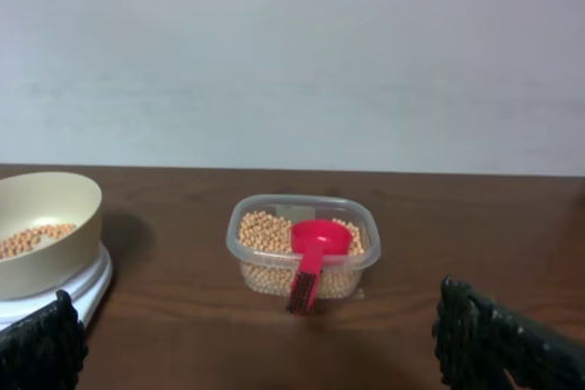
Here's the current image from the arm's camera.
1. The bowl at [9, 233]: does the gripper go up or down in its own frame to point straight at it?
down
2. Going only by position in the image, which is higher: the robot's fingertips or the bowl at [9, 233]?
the bowl at [9, 233]
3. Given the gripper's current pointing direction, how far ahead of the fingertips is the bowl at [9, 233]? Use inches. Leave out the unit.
11.3
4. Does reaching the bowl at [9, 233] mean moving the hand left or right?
left
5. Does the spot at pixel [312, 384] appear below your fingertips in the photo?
yes
